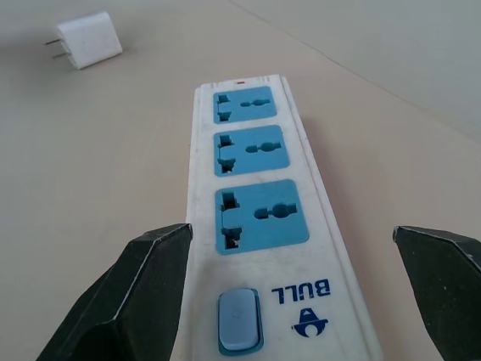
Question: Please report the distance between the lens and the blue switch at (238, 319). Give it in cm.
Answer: The distance between the lens and the blue switch at (238, 319) is 9.5 centimetres.

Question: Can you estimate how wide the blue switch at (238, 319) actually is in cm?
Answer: To fit around the blue switch at (238, 319), the fingers should spread 1.2 centimetres.

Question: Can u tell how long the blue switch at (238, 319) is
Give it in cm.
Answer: End to end, the blue switch at (238, 319) spans about 1.9 centimetres.

